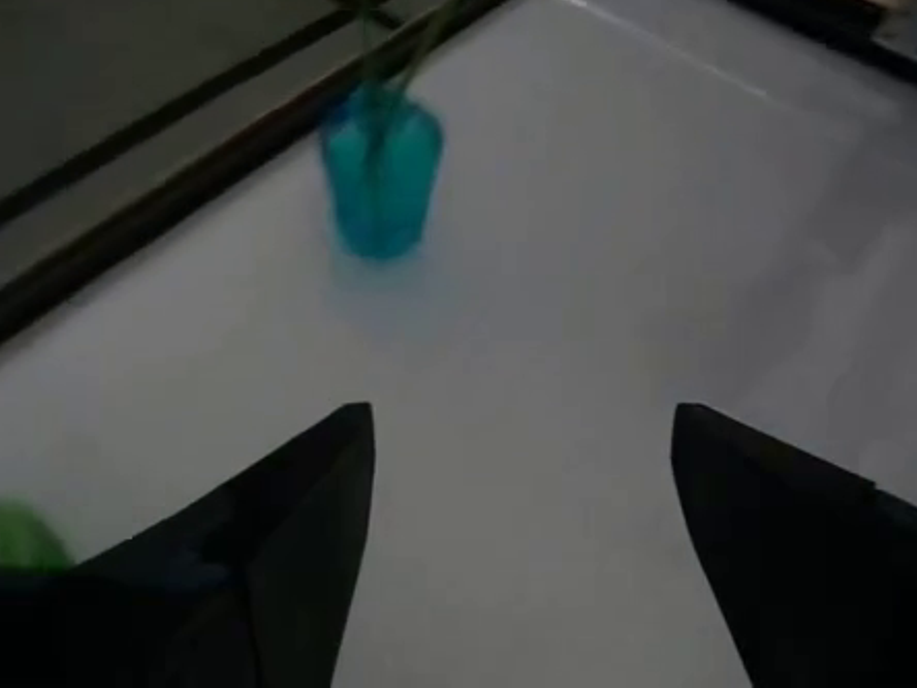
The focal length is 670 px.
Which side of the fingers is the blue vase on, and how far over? In the left-right direction, the blue vase is displaced from the claw by 0.056 m to the left.
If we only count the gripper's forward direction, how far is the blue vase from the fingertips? Measured along the approach axis, the fingertips are short of the blue vase by 0.272 m.
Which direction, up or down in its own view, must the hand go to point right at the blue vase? In the gripper's camera frame, the direction toward the blue vase is up.
